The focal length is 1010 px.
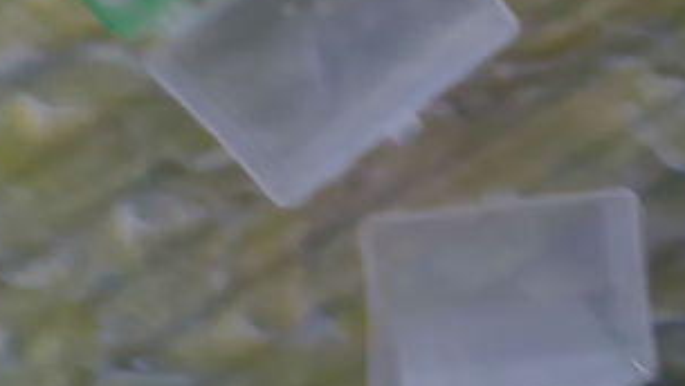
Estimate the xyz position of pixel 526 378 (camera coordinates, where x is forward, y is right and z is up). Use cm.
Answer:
(48.1, 8.7, -8.8)

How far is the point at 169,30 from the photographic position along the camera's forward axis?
39.2cm

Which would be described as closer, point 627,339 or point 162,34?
point 162,34

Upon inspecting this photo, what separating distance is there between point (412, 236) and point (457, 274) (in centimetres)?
3.6

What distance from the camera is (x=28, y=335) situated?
58.0 centimetres

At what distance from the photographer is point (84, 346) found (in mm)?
583

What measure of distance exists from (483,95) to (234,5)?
0.614 ft

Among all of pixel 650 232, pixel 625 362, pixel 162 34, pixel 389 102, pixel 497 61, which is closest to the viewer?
pixel 162 34

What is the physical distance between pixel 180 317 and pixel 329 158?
0.190 metres

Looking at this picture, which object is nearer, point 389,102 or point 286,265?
point 389,102

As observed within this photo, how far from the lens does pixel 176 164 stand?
54.9 cm

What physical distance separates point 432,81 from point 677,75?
0.609 ft

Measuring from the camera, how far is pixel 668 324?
58.9cm

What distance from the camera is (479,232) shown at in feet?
1.847

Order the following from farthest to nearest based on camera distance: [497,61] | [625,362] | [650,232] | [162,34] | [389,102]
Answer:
[650,232]
[497,61]
[625,362]
[389,102]
[162,34]

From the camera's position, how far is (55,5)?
51.9 cm

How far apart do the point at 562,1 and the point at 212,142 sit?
20.0 cm

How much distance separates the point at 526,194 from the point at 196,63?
0.227m

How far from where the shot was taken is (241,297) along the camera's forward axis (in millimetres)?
576

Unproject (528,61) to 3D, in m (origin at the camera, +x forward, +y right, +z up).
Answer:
(0.533, 0.099, 0.070)

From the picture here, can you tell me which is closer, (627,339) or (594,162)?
(627,339)

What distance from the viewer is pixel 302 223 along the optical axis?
1.845ft

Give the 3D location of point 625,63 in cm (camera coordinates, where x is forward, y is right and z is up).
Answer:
(53.5, 15.2, 6.9)
